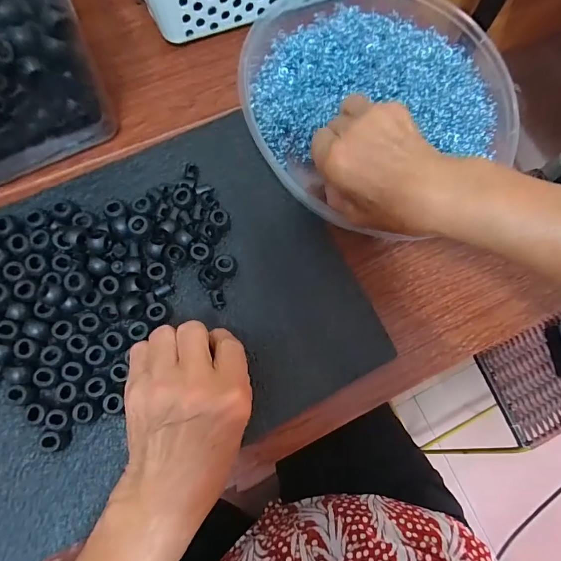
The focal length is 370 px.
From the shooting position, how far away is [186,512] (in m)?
0.20

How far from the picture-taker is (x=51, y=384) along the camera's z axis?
0.27 metres

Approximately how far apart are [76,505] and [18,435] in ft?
0.21

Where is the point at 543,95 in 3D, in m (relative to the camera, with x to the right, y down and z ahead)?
(0.837, -0.574, 1.201)

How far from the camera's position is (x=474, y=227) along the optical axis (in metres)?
0.22

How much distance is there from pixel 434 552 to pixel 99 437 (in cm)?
28.5

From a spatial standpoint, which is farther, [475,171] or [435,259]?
[435,259]

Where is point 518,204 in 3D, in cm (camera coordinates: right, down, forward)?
(13.4, -4.2, 20.6)

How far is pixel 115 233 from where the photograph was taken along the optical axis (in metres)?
0.30

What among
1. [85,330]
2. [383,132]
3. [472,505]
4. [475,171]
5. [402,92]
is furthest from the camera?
[472,505]

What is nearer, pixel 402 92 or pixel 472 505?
pixel 402 92

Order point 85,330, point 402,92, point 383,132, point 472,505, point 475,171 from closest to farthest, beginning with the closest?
point 475,171 < point 383,132 < point 85,330 < point 402,92 < point 472,505

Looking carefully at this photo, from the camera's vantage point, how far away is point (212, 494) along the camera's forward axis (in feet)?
0.69

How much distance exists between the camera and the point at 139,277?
293 mm

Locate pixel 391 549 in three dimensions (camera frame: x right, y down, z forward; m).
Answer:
(0.090, 0.220, 0.274)

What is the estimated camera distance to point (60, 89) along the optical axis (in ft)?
0.92

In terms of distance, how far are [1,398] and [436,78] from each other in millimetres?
416

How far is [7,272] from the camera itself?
29.3cm

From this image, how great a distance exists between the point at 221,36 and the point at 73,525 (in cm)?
42.0

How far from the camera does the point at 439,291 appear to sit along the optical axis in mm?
323

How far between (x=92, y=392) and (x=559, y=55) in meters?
1.49

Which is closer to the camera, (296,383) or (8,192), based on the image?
(296,383)

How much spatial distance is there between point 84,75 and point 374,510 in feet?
1.34
